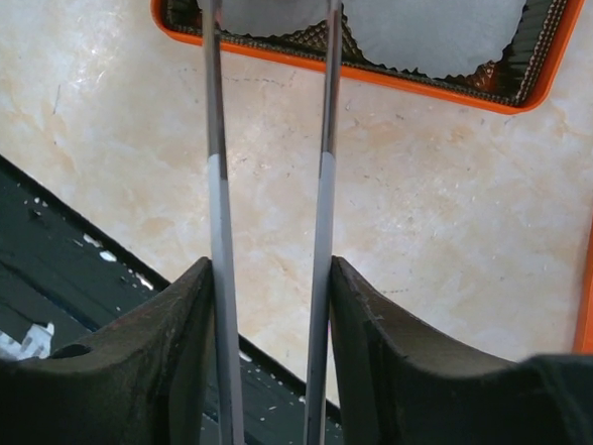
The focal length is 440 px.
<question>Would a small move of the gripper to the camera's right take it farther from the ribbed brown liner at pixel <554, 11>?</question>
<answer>no</answer>
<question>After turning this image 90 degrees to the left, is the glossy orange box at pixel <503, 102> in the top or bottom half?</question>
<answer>top</answer>
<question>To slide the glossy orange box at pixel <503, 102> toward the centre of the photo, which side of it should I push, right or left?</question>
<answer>right</answer>
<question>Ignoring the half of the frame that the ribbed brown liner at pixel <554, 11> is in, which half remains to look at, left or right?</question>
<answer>left</answer>
